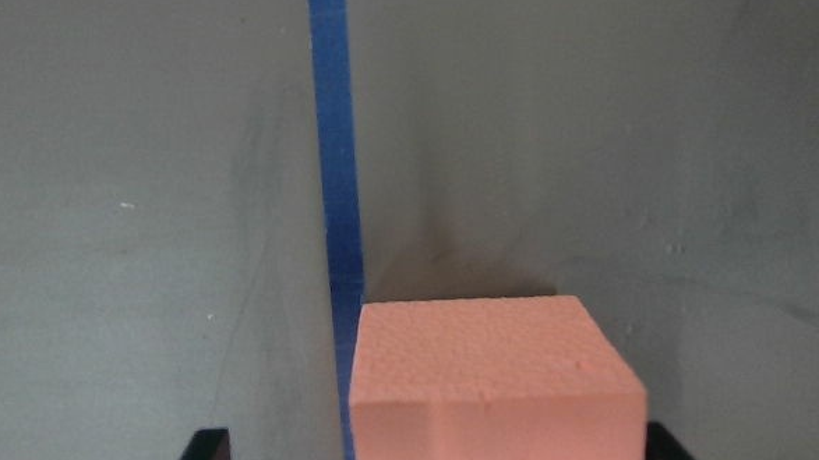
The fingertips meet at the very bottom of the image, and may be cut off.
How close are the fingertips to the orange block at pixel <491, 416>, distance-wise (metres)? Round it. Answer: 0.04 m
